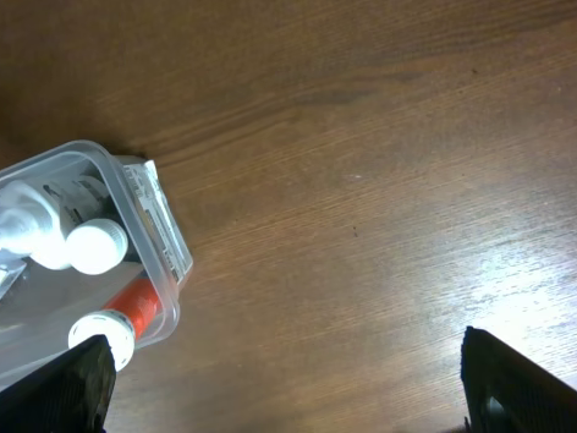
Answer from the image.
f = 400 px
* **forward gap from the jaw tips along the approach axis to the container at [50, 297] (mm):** 219
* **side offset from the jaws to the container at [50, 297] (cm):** left 20
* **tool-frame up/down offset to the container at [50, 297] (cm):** down 15
